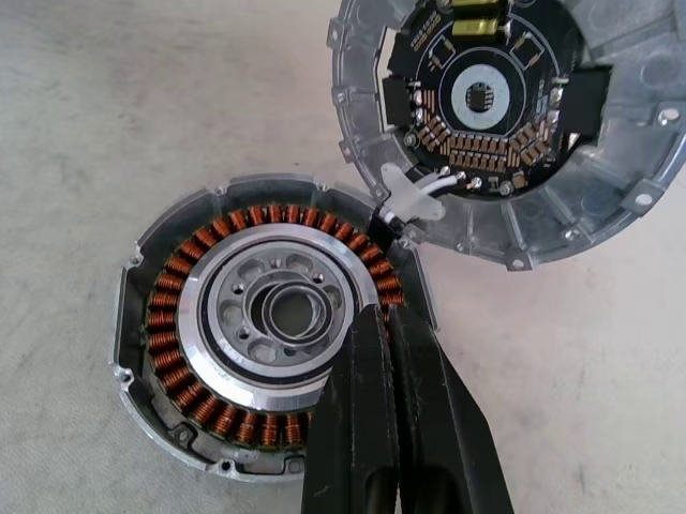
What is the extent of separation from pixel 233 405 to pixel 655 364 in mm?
158

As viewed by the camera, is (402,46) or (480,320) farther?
(480,320)

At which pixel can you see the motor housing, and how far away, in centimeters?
[263, 322], 12.4 centimeters

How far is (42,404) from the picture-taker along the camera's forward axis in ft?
0.402

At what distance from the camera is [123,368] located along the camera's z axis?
0.349 feet

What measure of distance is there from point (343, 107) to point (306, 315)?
0.217 feet

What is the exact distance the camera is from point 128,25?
214mm

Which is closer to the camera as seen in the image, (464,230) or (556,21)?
(556,21)

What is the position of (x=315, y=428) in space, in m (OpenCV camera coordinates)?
(-0.003, 0.027, 0.065)

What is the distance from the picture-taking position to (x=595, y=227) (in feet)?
0.330

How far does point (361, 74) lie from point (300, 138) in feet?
0.245

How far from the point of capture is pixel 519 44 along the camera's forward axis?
0.318 feet

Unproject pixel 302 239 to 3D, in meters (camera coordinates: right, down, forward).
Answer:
(-0.012, -0.005, 0.139)

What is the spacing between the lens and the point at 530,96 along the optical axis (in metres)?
0.101

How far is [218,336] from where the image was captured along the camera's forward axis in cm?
11.8

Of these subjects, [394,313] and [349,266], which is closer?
[394,313]

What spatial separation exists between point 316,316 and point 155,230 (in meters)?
0.056

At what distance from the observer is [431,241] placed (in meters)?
0.135
